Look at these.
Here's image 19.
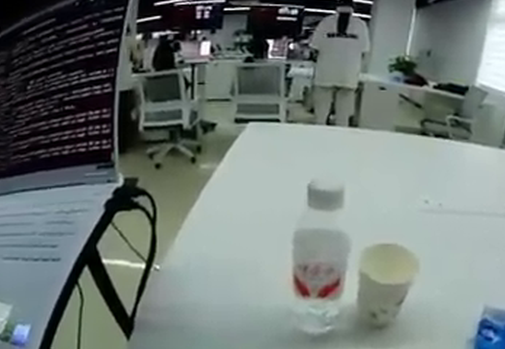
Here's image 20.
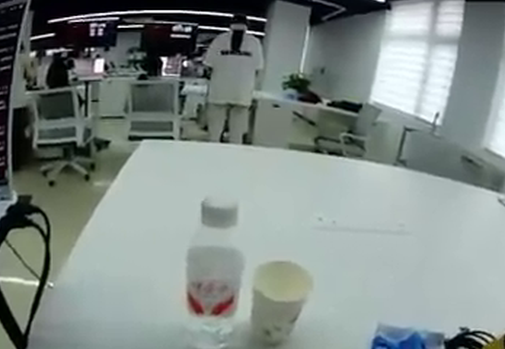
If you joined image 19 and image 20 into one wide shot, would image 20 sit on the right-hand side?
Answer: yes
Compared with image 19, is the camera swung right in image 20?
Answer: yes
